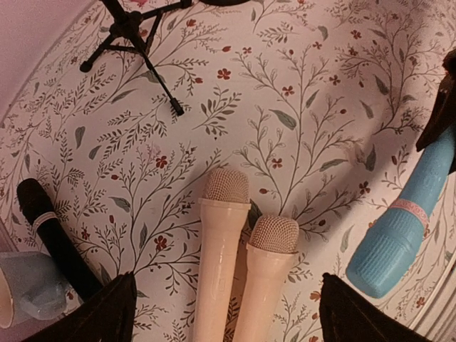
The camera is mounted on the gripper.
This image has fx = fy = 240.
If the pink microphone at (225, 201) were stacked directly on top of the black microphone at (35, 203), which way would the pink microphone at (225, 201) have to shift sideways in the image: right or left?

Left.

Suppose the right side of the image were blacked out. Would the part of the black stand at (127, 21) be hidden?

No.

If you trim the photo inward from its right edge, which gets cut off first, the black microphone at (35, 203) or the pink microphone at (225, 201)?

The pink microphone.

